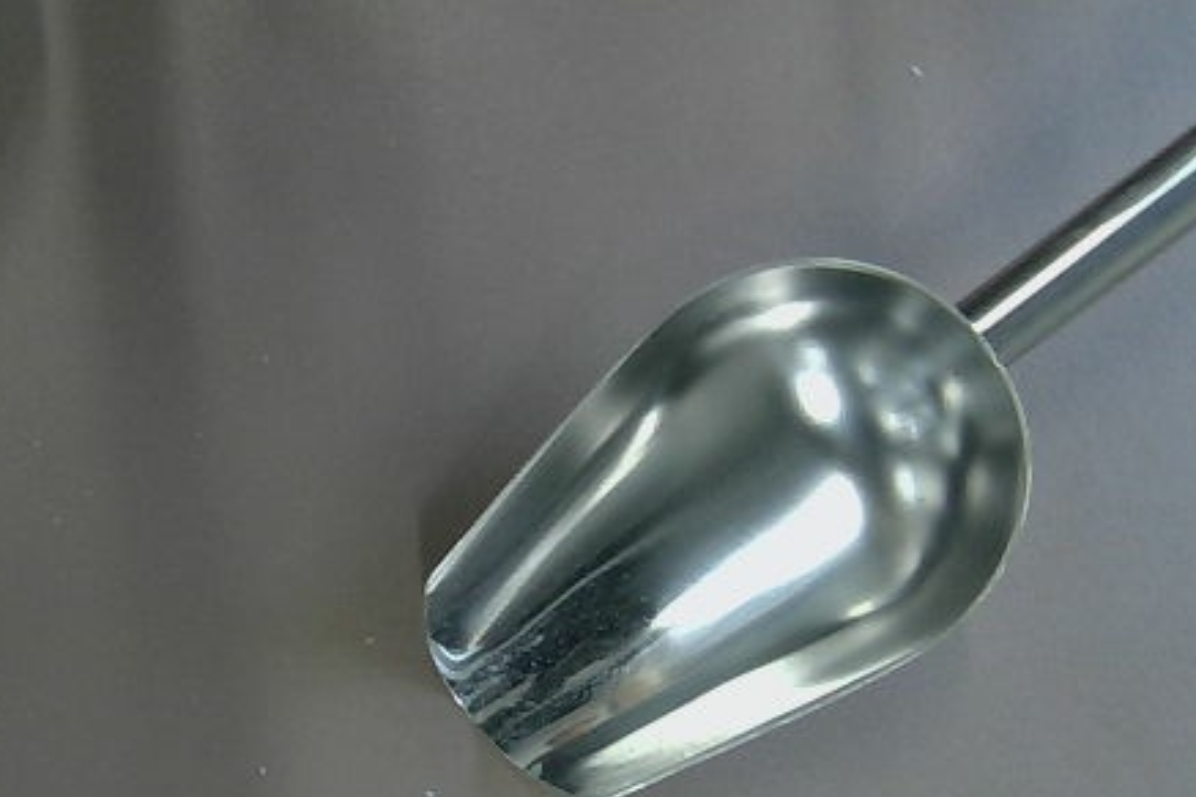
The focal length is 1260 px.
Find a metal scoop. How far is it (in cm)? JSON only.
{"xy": [748, 546], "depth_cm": 30.7}
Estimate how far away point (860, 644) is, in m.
0.30
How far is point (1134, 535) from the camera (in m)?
0.33
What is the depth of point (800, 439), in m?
0.30
